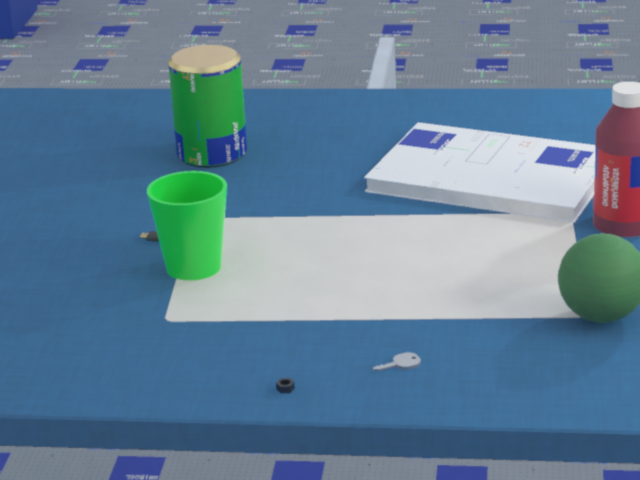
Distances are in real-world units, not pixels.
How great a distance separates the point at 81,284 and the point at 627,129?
0.510 meters

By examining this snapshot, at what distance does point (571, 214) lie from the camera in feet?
5.166

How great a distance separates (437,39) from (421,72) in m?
0.247

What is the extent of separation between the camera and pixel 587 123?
178.5 centimetres

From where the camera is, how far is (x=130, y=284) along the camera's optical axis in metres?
1.506

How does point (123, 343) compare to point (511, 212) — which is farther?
point (511, 212)

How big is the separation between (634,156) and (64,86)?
3.000 meters

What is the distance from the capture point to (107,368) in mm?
1376

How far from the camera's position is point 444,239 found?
155.6cm

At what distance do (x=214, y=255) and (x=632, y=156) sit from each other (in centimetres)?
38.6

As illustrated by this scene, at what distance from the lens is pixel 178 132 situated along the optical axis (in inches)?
67.84

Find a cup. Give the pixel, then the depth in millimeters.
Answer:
(189, 222), 1471 millimeters

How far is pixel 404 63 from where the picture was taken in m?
4.372

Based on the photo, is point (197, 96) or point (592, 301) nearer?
point (592, 301)

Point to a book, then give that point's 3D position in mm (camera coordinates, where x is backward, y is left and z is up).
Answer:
(488,172), at (-1647, -166, 66)

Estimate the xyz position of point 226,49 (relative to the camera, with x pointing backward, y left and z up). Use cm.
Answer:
(-172.1, 9.6, 19.6)

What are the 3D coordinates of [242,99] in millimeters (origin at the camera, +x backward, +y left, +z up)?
(-1721, 80, 144)

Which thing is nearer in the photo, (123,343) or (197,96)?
(123,343)

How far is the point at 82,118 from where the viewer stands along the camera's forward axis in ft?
6.113
